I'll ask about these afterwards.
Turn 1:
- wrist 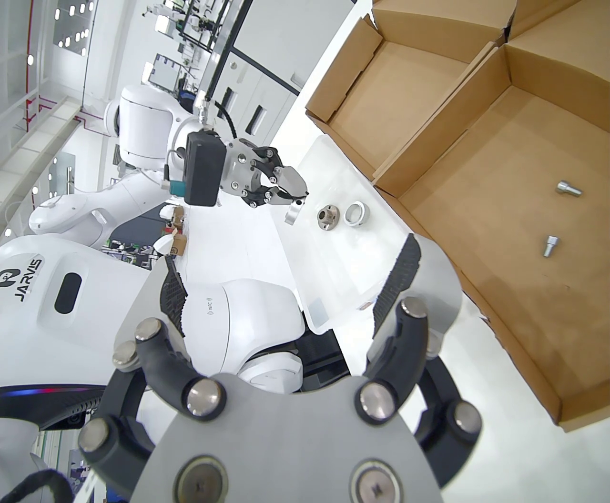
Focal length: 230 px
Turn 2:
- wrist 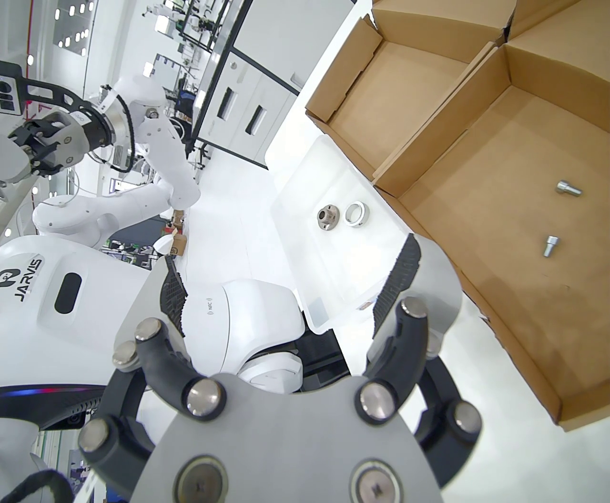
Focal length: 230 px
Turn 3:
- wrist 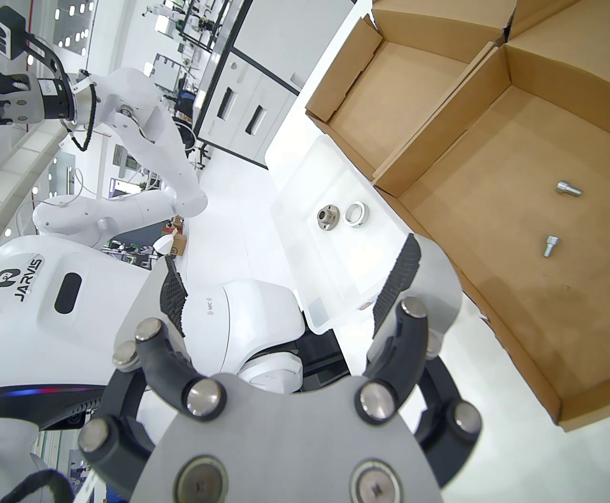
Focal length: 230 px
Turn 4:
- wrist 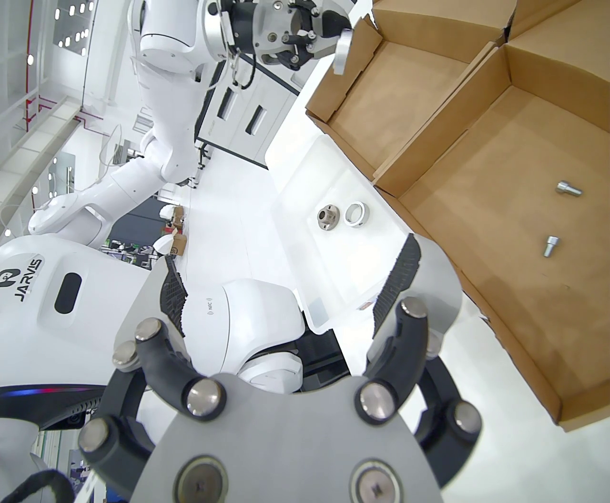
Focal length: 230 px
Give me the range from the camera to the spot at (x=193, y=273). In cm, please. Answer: 396.0 centimetres
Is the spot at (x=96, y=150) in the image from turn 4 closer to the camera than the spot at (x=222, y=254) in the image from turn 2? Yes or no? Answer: no
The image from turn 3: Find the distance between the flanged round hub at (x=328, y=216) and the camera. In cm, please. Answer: 46.9 centimetres
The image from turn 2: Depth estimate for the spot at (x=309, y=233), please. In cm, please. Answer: 53.8 centimetres
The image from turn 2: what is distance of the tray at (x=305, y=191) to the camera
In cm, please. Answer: 50.5 centimetres
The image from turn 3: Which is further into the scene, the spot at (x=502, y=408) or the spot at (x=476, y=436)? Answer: the spot at (x=502, y=408)
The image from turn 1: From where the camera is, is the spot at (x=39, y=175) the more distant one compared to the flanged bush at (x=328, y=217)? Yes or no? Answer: yes
